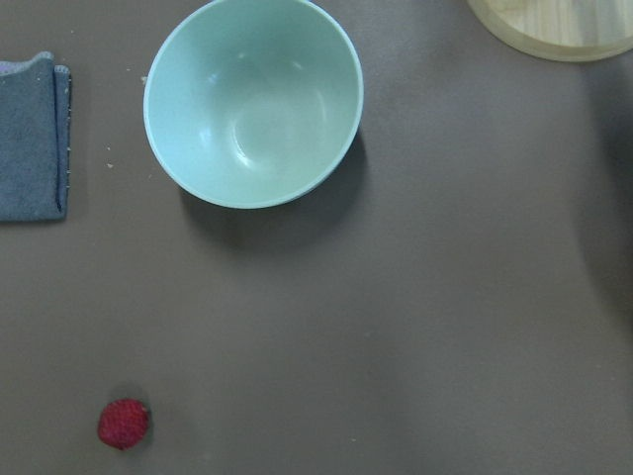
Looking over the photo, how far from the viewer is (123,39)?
352 millimetres

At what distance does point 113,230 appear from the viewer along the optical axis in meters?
0.336

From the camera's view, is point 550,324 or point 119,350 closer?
point 550,324

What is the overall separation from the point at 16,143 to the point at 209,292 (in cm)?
18.8

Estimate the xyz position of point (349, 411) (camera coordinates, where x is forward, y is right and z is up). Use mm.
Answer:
(298, 21, -114)

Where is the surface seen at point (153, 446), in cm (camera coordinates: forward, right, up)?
(31.4, -11.3, -14.5)

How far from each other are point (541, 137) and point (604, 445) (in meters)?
0.196

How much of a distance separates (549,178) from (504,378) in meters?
0.131

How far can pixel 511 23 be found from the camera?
0.984 feet

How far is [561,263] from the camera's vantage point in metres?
0.290

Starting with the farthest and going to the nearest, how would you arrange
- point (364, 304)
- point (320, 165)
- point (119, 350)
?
point (119, 350) → point (364, 304) → point (320, 165)

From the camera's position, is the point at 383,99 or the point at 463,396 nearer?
the point at 463,396

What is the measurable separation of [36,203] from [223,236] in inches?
5.50

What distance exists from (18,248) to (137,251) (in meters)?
0.097

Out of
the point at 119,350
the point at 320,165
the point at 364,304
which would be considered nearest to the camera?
the point at 320,165

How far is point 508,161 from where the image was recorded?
0.301m

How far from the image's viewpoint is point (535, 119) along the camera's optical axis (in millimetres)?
302

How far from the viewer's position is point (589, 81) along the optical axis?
300mm

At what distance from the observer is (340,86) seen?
0.285 metres

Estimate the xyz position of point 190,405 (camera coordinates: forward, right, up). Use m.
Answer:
(0.313, -0.087, -0.116)

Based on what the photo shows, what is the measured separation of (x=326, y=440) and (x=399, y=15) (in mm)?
295

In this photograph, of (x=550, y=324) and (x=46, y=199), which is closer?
(x=550, y=324)

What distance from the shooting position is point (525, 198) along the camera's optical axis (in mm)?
297
